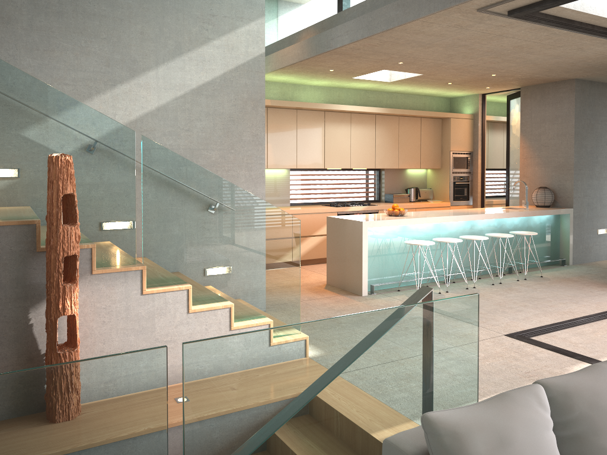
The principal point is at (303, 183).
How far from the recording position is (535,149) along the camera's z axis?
887 cm

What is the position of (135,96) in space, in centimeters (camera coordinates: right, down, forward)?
(-157, -81, 490)

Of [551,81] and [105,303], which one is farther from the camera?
[551,81]

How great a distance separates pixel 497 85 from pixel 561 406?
8.05 meters

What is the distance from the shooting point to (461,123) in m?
9.87

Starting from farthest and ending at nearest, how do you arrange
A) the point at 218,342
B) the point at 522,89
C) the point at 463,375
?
1. the point at 522,89
2. the point at 463,375
3. the point at 218,342

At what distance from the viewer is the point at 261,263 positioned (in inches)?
162

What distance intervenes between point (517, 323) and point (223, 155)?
3.39 m

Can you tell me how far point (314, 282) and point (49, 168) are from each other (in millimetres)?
4448

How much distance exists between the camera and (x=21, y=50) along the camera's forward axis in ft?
14.5

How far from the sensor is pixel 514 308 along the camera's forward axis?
226 inches

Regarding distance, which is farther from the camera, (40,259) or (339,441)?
(40,259)

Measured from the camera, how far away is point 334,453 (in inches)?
76.5

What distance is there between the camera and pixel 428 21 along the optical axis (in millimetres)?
5061

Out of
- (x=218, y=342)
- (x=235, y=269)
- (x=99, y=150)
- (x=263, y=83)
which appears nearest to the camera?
(x=218, y=342)

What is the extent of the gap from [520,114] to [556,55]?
10.0ft

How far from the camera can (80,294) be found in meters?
3.39

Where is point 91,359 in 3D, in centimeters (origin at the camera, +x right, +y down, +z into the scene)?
(-61, 51, 151)

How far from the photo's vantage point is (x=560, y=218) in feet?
27.6

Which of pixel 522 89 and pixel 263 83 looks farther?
pixel 522 89

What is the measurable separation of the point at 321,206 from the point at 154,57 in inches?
174

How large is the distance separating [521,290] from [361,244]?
215 centimetres

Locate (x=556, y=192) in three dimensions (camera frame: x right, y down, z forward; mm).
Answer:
(4129, 152, 8555)
